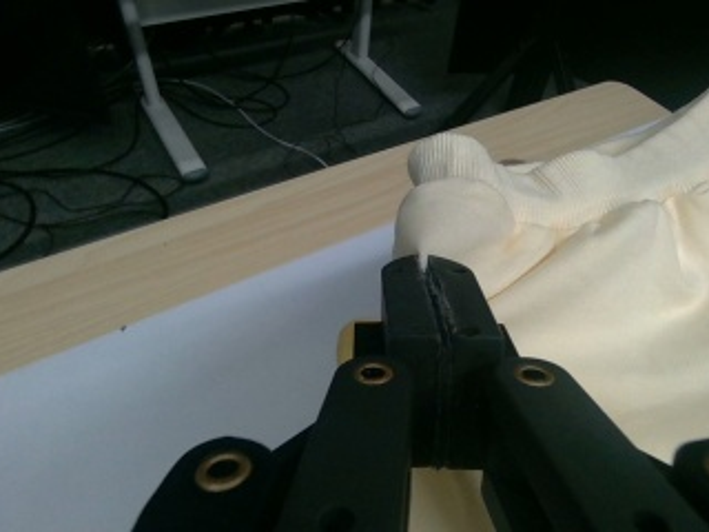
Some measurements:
1. What's the camera's distance to pixel (211, 189)?
around 1.33m
2. How far does the camera sit from pixel (153, 47)?
around 1.73m
3. How far apart, point to point, are pixel (153, 47) and pixel (136, 96)?
around 0.28m
4. What's the z-distance of pixel (136, 96) from the camera?
around 1.57m
